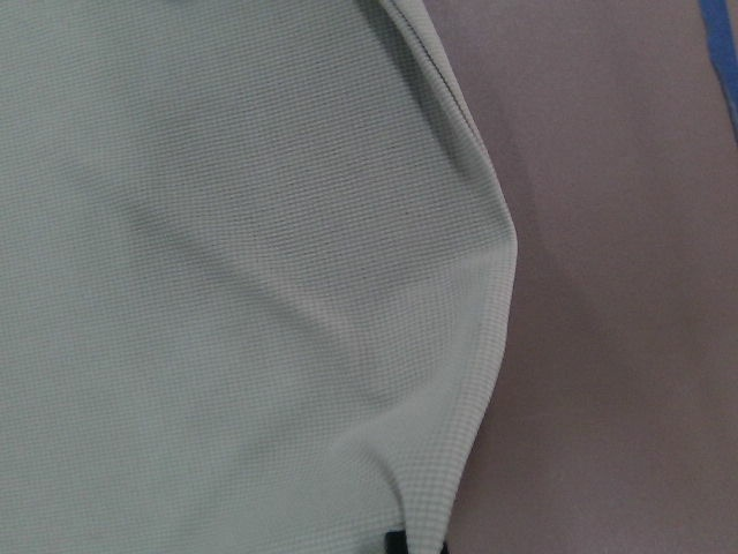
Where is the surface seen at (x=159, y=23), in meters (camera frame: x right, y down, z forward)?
(-0.090, -0.107, 0.227)

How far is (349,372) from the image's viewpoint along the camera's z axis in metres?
0.214

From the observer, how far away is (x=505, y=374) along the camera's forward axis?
0.213m

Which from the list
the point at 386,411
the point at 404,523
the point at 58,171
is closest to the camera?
the point at 404,523

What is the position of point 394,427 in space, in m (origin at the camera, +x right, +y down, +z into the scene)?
(0.009, 0.055, 0.192)

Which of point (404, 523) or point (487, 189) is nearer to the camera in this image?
point (404, 523)

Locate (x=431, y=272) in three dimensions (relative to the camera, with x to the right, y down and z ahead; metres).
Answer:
(0.025, -0.001, 0.213)

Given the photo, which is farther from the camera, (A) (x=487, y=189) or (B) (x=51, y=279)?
(B) (x=51, y=279)

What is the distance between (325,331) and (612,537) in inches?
5.44

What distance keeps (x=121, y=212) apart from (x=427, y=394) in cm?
14.9

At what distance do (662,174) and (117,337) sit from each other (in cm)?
23.3

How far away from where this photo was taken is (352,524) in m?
0.172

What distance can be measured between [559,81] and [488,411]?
0.444ft

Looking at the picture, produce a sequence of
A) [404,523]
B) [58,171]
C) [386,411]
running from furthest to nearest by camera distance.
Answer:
[58,171], [386,411], [404,523]

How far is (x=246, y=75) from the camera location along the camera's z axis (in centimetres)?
22.4

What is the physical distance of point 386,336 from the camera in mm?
215

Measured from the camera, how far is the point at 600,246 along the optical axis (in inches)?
8.28

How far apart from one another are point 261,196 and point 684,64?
17.6 cm

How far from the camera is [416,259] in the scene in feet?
0.703

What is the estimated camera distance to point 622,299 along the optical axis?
0.686ft

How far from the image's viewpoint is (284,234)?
221mm

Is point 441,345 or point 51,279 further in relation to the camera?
point 51,279
